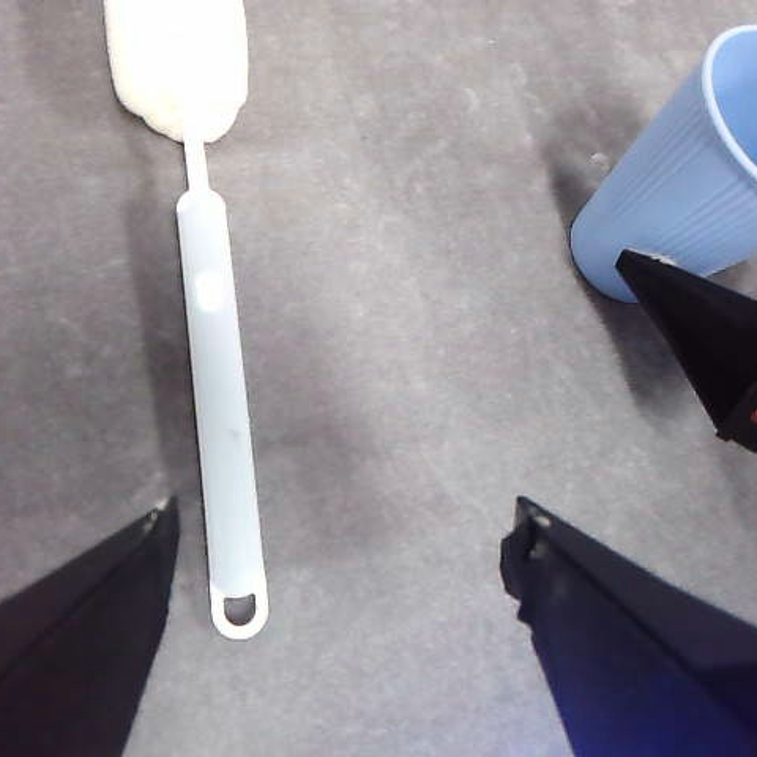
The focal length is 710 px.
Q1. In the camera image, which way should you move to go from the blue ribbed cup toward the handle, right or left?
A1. left

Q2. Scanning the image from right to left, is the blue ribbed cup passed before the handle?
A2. yes

